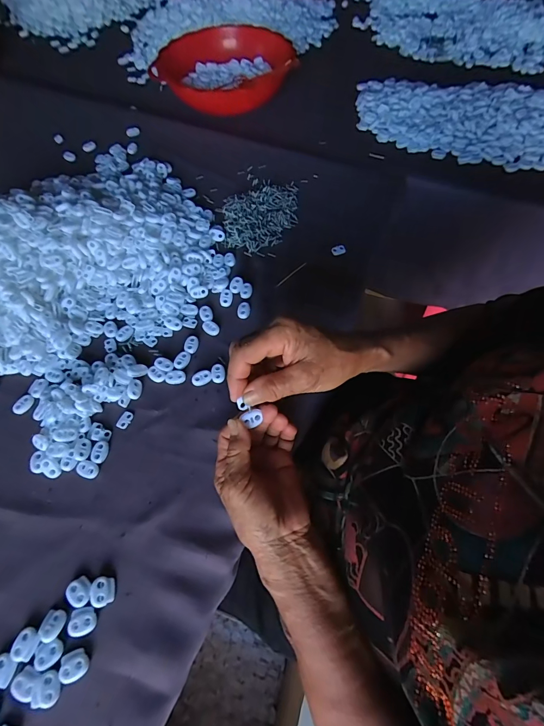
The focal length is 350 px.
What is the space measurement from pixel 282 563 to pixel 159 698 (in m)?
0.145

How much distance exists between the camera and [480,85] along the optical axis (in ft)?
2.023

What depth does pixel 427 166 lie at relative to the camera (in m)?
0.582

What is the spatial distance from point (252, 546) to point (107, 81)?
0.937 m

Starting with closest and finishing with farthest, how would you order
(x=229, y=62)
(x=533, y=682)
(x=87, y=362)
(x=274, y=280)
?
1. (x=533, y=682)
2. (x=87, y=362)
3. (x=274, y=280)
4. (x=229, y=62)

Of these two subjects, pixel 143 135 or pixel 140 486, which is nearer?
pixel 140 486

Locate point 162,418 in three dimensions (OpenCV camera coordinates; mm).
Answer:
(-117, 59, 378)

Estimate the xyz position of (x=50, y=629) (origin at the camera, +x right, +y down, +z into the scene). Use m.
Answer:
(-0.181, 0.218, 0.289)

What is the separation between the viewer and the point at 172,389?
1.284 ft

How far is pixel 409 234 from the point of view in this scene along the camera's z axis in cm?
56.9

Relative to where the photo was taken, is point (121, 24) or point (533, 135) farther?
point (121, 24)

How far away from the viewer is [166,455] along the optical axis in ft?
1.169

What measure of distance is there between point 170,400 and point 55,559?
174 millimetres

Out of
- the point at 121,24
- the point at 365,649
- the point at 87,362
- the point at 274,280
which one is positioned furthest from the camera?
the point at 121,24

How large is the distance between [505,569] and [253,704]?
719 millimetres

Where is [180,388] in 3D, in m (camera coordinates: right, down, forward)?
(-0.101, 0.029, 0.392)

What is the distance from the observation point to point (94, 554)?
31.8cm

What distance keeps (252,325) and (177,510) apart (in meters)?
0.218

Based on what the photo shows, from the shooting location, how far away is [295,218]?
0.514 m

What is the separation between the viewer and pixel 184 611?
0.298 metres

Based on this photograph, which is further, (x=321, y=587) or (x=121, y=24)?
(x=121, y=24)

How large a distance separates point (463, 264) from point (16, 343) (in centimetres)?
67.5

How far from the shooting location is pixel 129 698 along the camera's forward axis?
27.5cm
